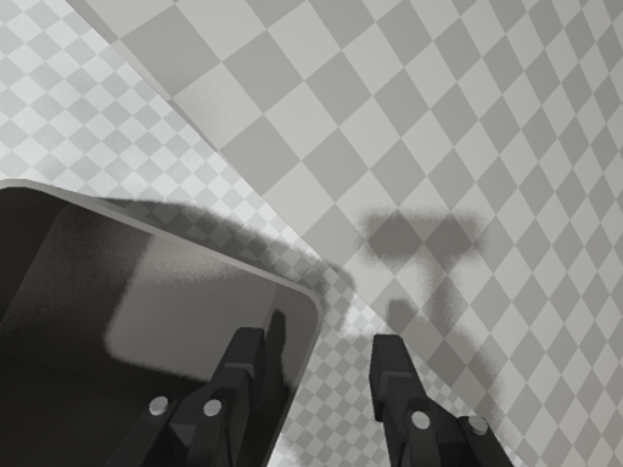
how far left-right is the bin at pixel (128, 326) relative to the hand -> left by 8.5 centimeters
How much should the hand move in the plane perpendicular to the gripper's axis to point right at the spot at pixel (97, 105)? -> left by 9.8 centimeters / up by 9.1 centimeters
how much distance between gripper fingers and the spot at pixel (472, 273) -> 15.1 centimeters
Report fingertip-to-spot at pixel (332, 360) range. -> 6.6 centimeters
